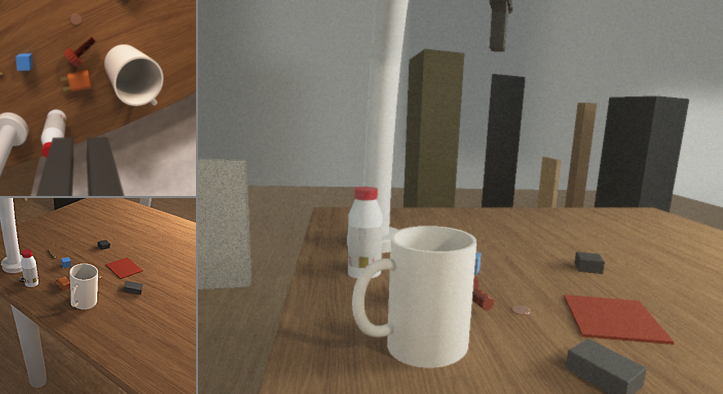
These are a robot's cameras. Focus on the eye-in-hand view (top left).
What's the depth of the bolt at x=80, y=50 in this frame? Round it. Approximately 32 centimeters.
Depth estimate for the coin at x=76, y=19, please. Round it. Approximately 32 centimeters.
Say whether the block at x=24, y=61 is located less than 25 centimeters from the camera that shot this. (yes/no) No.
